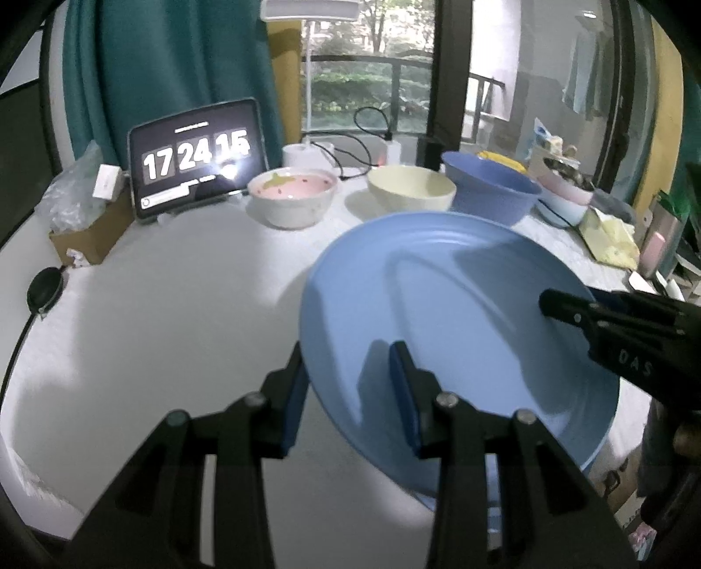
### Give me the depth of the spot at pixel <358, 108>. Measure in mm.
545 millimeters

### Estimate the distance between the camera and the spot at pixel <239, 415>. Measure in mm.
69 millimeters

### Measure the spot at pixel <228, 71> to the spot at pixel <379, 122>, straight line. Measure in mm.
385 millimeters

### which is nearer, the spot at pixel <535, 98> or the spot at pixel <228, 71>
The spot at pixel <228, 71>

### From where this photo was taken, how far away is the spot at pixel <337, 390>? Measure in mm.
103 millimeters

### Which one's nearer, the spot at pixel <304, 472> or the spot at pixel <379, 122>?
The spot at pixel <304, 472>

